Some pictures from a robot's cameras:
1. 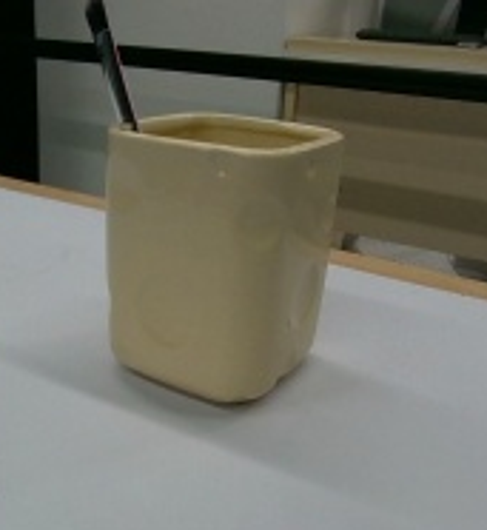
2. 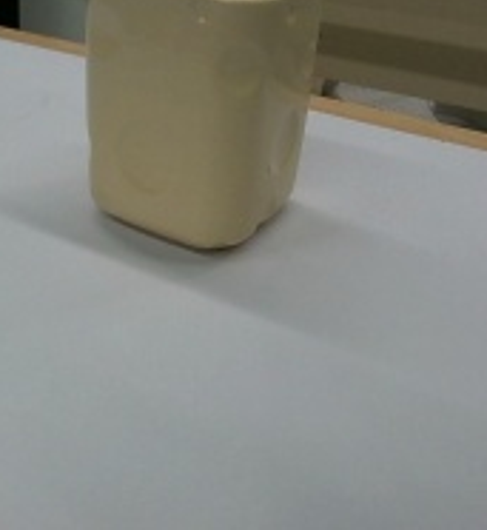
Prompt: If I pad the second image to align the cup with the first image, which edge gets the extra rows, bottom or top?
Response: Top

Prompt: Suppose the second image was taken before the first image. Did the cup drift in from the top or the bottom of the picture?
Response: The top

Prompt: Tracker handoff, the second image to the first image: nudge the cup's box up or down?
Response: Down

